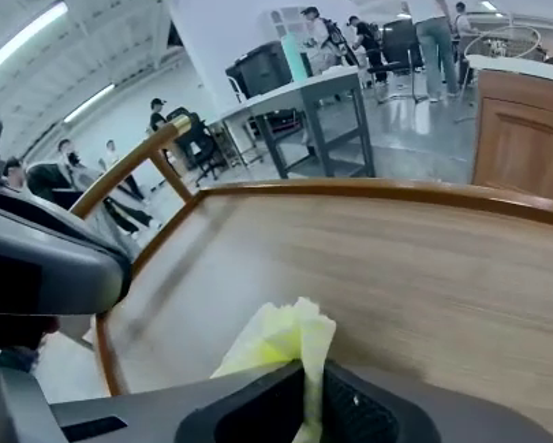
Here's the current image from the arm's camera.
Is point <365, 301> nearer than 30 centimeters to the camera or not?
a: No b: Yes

b

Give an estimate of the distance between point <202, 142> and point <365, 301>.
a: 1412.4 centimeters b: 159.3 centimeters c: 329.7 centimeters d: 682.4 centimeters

c

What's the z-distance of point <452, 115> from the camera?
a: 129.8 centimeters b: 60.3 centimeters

a

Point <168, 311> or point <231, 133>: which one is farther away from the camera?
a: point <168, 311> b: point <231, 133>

b

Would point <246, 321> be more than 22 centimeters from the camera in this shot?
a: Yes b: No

b

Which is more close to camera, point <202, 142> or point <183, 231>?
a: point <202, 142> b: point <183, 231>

b

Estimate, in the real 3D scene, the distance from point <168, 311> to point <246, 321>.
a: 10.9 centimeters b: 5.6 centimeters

a

